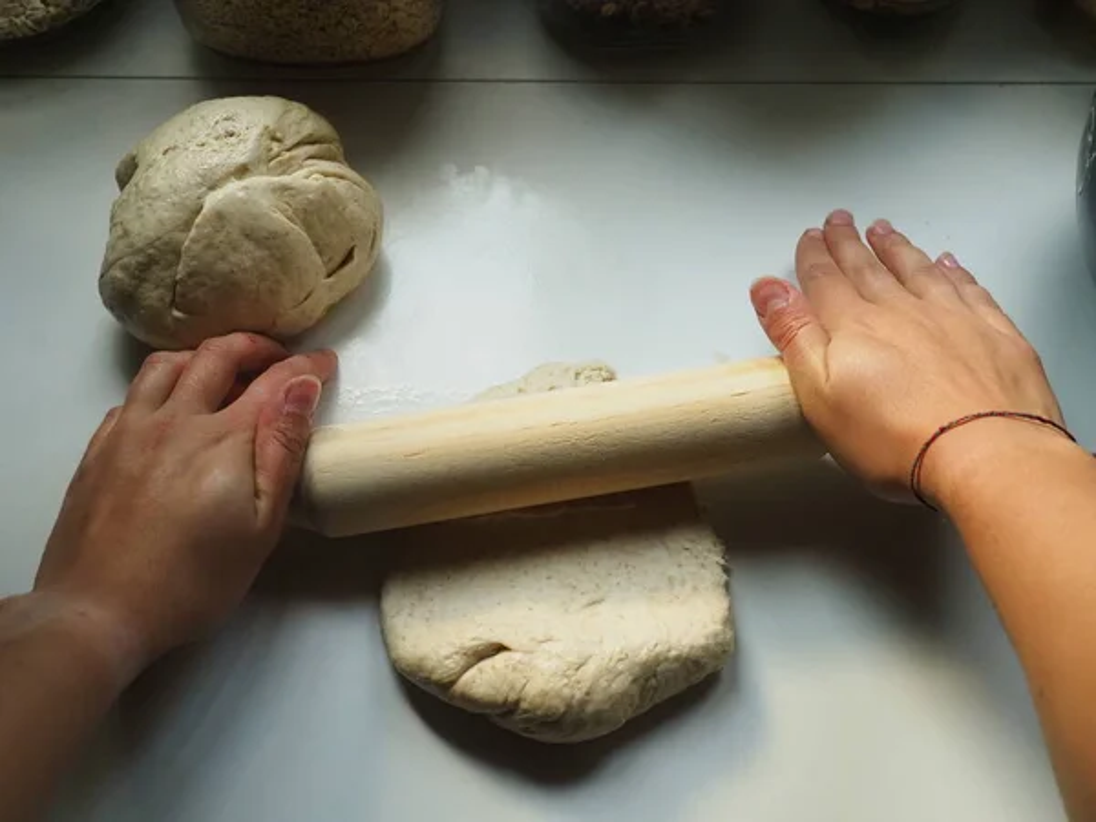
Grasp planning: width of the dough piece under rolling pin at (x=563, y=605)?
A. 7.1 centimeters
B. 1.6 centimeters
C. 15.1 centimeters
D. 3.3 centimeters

C

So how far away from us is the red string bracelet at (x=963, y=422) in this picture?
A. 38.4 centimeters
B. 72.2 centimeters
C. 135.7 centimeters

B

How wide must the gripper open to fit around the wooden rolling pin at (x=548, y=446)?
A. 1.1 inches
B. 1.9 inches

B

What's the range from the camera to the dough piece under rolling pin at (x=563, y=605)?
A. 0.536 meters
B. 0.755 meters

B

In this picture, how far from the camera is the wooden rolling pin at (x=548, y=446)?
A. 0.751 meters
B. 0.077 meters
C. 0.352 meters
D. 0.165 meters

A

